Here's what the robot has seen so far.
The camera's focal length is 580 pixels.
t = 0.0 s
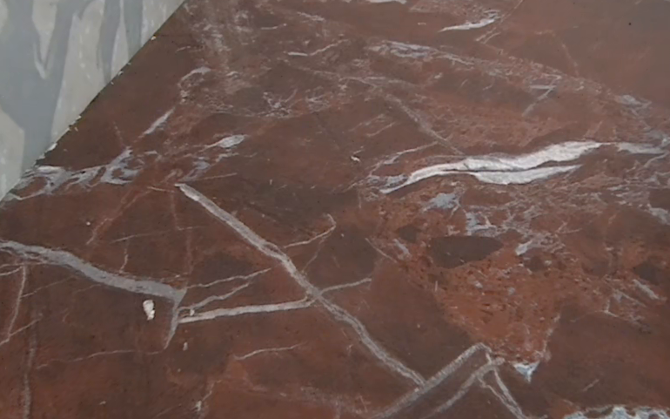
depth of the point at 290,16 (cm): 35.8
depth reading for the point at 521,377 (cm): 19.0
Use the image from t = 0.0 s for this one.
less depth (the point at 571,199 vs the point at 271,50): point at 571,199
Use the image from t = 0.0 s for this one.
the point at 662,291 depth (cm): 20.3
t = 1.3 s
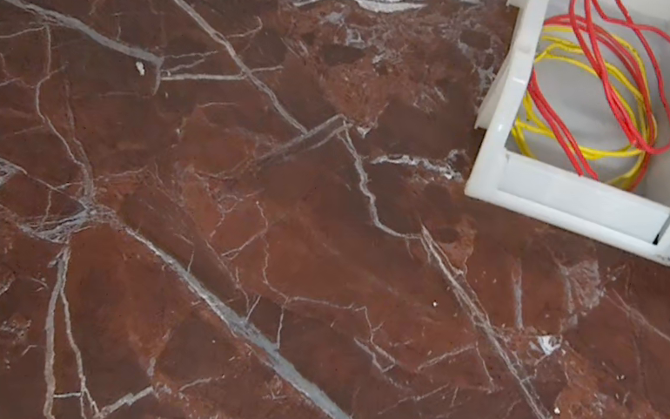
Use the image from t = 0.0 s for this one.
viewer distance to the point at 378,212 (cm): 24.5
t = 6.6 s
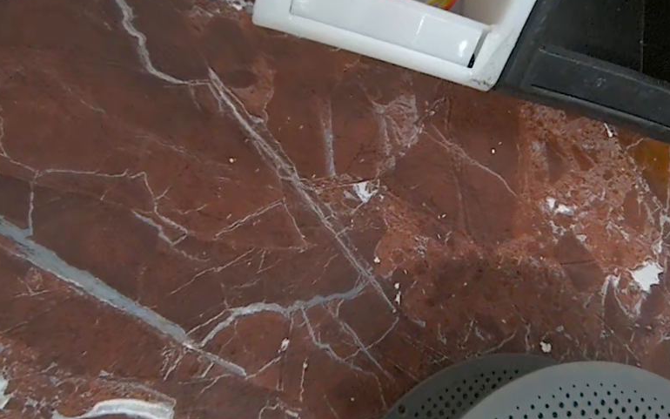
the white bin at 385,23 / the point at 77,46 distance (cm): 14.0
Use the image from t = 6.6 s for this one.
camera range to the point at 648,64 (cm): 34.0
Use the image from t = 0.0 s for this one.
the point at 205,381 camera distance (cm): 20.5
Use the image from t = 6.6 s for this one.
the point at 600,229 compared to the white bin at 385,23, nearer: white bin at 385,23
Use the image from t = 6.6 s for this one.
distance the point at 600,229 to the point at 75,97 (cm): 27.8
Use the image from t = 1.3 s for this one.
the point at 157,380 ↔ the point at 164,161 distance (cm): 11.3
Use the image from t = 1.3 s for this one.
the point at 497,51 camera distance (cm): 37.6
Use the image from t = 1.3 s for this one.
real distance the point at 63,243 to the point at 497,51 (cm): 28.1
